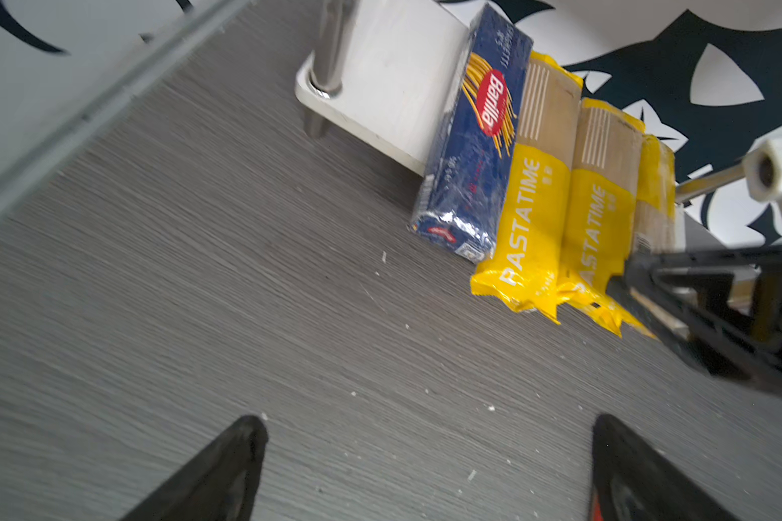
> Left/right offset of the chrome post located at (333, 33) with respect to the end effector?
left 6.1 cm
> Left/right offset of the dark blue Barilla pack located at (478, 137) with respect to the end effector?
right 5.1 cm
> 30 cm forward along the gripper axis — would that still leave it short of the dark blue Barilla pack located at (478, 137)? Reply YES or NO.
NO
